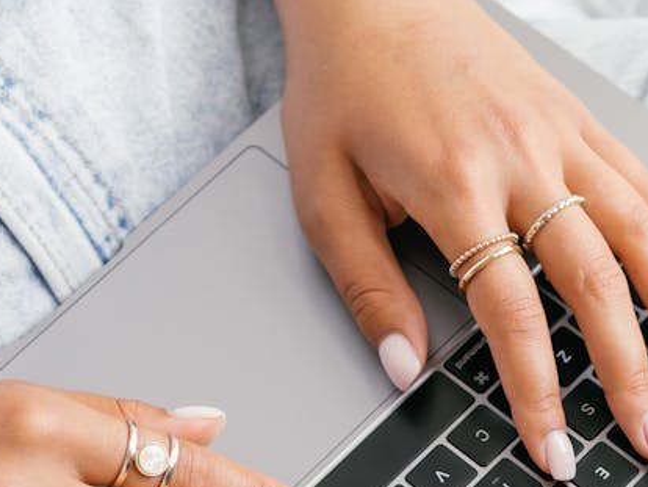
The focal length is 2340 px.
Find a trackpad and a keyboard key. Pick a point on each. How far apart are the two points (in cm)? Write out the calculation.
Trackpad: pixel (230, 324), depth ≈ 77.4 cm
Keyboard key: pixel (388, 448), depth ≈ 75.1 cm
Gap in the image plane ≈ 6.7 cm
Depth gap = 77.4 − 75.1 = 2.3 cm
Total distance = √(gap in the image plane² + depth gap²) = √(6.7² + 2.3²) = 7.1 cm
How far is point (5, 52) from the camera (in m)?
0.82
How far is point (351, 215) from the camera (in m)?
0.78
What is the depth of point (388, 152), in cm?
78.1
